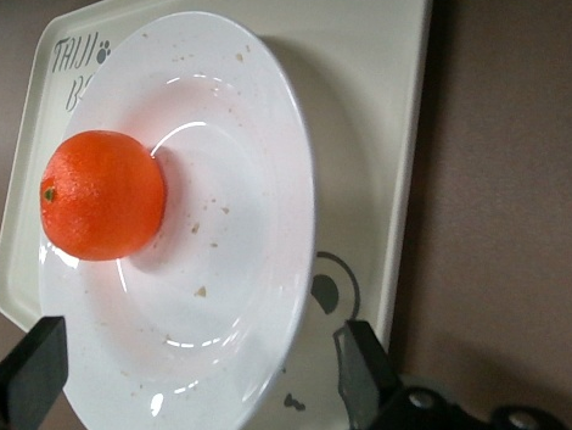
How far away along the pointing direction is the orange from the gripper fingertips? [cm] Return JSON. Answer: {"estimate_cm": 9.0}
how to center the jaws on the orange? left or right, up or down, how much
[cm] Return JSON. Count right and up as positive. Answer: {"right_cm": -6.0, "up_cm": 3.8}
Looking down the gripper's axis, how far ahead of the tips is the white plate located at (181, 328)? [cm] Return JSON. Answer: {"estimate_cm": 8.7}
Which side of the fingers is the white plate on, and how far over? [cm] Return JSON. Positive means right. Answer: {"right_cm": -2.0}
